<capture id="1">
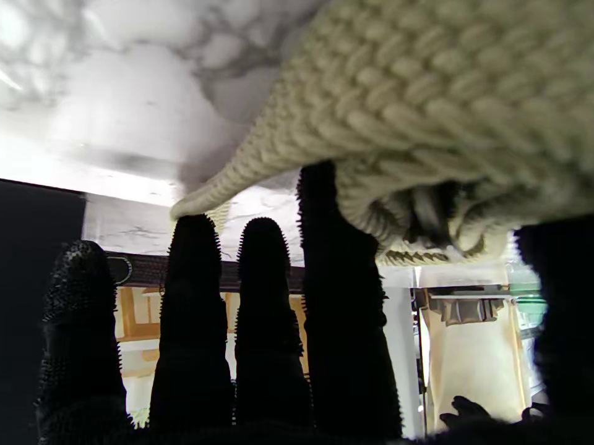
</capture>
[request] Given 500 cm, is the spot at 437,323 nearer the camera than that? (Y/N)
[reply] Y
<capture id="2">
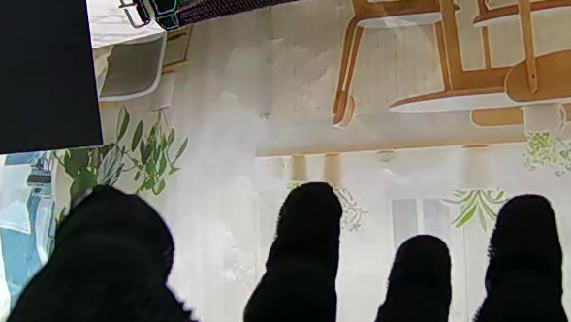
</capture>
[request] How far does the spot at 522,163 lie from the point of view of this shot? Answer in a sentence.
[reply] It's roughly 60.9 cm from the lens.
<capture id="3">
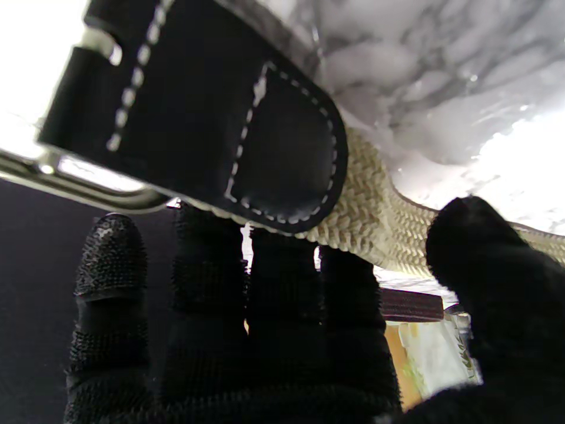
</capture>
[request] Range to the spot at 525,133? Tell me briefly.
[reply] About 9.5 cm from the camera.
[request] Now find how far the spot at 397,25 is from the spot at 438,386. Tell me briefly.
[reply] Just about 132.1 cm.
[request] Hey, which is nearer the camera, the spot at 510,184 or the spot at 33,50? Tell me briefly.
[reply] Closer: the spot at 33,50
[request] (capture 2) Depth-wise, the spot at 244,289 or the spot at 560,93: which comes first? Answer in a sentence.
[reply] It looks like the spot at 560,93 is nearer.
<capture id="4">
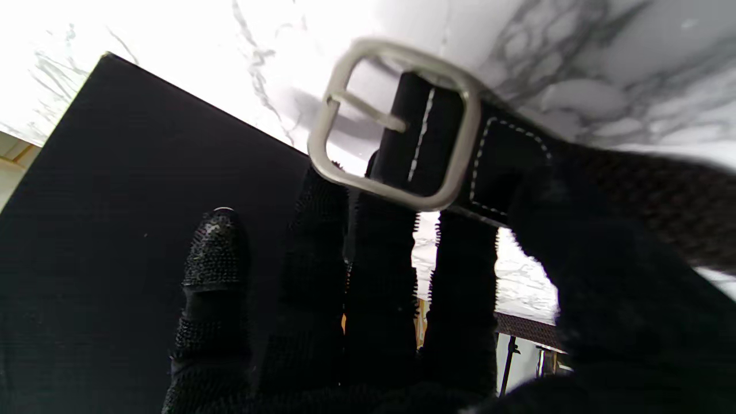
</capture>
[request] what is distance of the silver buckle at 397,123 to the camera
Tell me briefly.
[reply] Roughly 8.8 cm.
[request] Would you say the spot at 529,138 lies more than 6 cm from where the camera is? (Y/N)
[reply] Y
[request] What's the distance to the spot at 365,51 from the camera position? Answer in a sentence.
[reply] The spot at 365,51 sits about 9.2 cm away.
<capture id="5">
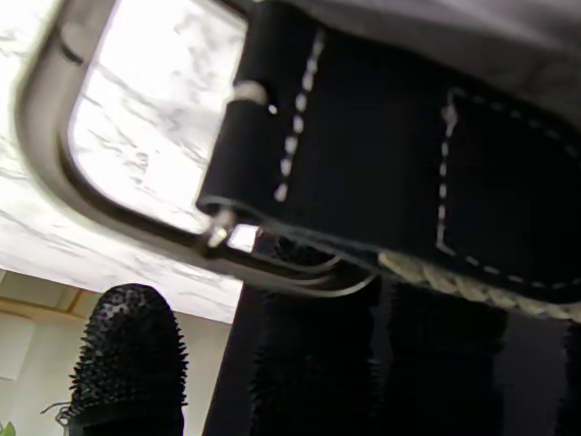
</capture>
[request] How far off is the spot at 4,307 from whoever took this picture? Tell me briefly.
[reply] Around 62.1 cm.
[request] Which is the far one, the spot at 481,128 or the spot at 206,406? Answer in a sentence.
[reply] The spot at 206,406 is more distant.
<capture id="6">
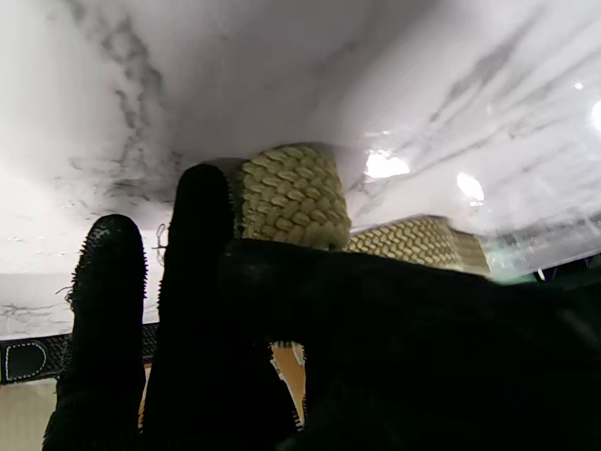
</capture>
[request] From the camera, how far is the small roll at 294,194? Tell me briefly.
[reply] 9.8 cm, roughly.
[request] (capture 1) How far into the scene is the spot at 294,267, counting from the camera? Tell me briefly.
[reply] Depth: 45.7 cm.
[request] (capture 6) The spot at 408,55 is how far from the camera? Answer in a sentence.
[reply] I'd estimate 8.8 cm.
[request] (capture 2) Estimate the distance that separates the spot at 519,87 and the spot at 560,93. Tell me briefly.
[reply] Around 5.0 cm, point to point.
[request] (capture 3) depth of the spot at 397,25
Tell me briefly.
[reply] Maybe 6.4 cm.
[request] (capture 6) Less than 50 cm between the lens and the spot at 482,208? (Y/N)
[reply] Y
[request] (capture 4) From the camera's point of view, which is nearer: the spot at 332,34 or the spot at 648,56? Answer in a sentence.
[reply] The spot at 648,56 is the nearer one.
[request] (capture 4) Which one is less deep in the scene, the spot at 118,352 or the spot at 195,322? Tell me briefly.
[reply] Looks like the spot at 195,322.
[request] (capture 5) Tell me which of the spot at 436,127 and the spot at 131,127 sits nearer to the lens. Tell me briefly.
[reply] Looks like the spot at 436,127.
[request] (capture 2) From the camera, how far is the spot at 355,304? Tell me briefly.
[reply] Approximately 73.3 cm.
